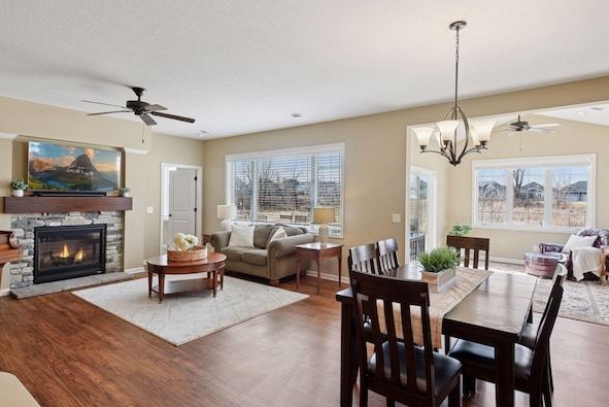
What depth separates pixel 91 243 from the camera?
5.84m

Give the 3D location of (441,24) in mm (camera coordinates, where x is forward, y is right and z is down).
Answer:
(2584, 1034, -1351)

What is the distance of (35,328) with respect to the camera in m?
3.66

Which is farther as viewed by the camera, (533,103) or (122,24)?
(533,103)

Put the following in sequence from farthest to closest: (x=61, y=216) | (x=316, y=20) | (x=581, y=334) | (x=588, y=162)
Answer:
1. (x=588, y=162)
2. (x=61, y=216)
3. (x=581, y=334)
4. (x=316, y=20)

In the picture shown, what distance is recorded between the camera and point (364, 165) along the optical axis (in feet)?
18.1

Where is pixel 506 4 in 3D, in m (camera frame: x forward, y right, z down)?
(2.31, 1.37, -1.35)

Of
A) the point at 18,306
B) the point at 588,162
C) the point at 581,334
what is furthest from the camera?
the point at 588,162

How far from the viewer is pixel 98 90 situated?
4.36 m

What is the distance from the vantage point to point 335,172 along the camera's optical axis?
5.96 metres

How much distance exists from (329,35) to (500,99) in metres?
2.61

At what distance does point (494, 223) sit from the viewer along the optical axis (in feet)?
25.4

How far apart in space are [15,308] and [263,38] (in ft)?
14.0

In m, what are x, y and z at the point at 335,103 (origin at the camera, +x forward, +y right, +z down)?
(4.83, 0.43, -1.39)

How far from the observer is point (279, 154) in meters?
6.70

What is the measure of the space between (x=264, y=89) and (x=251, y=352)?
2939 mm

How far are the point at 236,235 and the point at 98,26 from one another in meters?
4.14

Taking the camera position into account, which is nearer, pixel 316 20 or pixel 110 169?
pixel 316 20

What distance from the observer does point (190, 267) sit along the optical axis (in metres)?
4.39

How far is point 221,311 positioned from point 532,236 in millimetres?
6564

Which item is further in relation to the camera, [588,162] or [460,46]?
[588,162]

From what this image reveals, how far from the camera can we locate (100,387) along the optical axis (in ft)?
8.39

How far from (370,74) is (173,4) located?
2.05 metres
